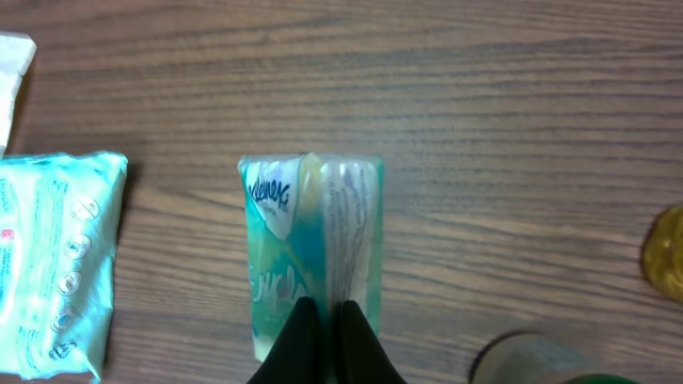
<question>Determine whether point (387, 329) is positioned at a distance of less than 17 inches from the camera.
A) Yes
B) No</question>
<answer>A) Yes</answer>
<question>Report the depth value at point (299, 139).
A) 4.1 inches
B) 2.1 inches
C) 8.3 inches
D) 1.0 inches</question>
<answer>C) 8.3 inches</answer>
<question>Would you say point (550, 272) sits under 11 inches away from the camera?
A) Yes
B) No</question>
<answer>A) Yes</answer>
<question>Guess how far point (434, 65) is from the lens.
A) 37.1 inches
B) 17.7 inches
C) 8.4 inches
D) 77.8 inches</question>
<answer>C) 8.4 inches</answer>
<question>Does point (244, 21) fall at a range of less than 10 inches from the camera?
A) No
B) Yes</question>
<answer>B) Yes</answer>
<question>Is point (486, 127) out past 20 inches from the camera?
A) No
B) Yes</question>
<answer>A) No</answer>
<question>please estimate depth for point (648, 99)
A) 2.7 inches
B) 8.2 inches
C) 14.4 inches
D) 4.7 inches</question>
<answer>B) 8.2 inches</answer>
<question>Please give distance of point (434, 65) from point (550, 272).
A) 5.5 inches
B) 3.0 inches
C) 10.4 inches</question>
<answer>A) 5.5 inches</answer>
